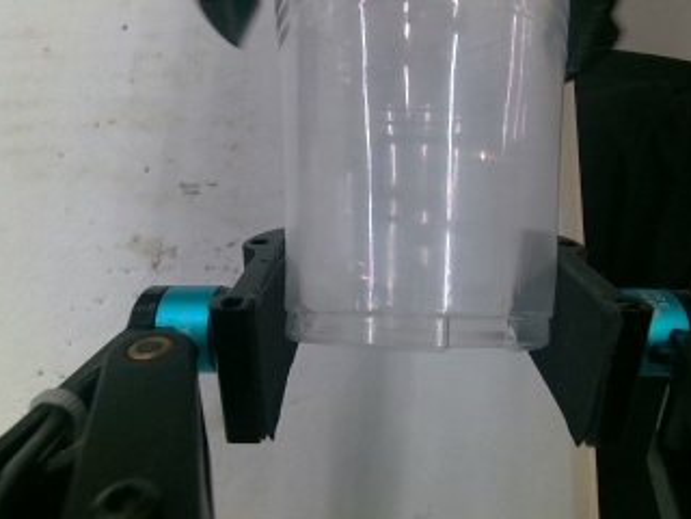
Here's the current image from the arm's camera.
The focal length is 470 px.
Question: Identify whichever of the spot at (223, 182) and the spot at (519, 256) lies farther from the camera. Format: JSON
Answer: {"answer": "spot at (223, 182)"}

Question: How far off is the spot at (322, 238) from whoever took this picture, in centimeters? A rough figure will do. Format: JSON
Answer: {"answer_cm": 9}

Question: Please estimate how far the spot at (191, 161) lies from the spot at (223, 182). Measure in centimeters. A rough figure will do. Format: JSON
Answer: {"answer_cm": 2}

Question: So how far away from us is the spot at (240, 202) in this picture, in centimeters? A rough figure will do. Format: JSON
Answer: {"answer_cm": 20}

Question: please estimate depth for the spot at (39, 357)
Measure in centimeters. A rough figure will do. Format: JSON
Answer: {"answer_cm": 19}

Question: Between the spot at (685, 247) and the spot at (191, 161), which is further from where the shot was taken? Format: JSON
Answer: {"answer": "spot at (685, 247)"}

